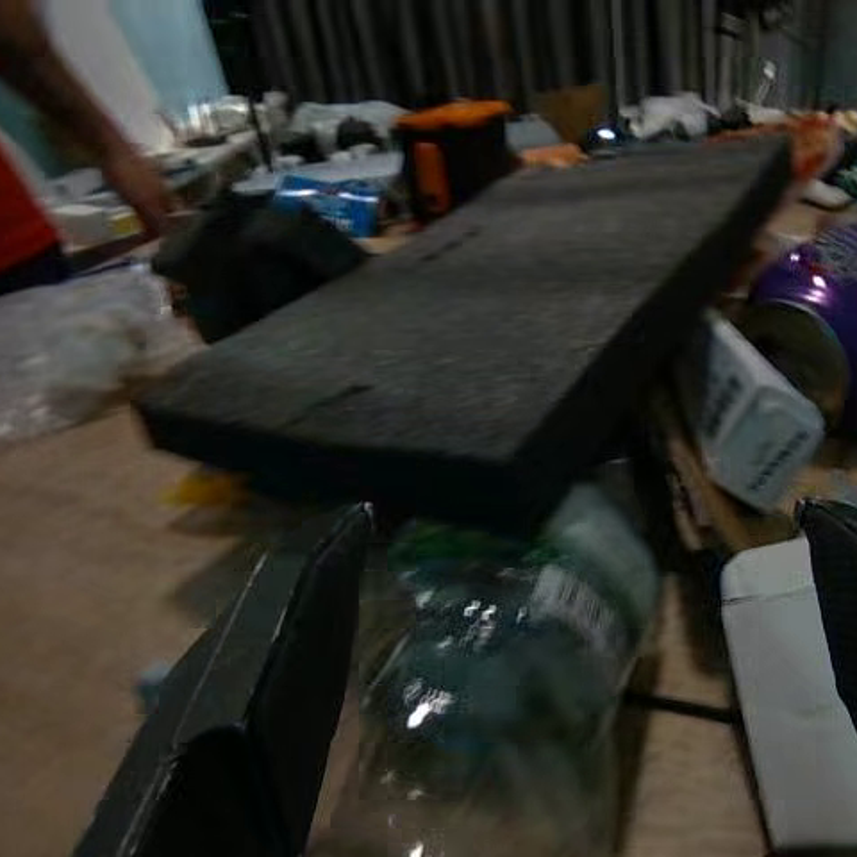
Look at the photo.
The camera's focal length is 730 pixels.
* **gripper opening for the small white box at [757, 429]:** 0.030m.
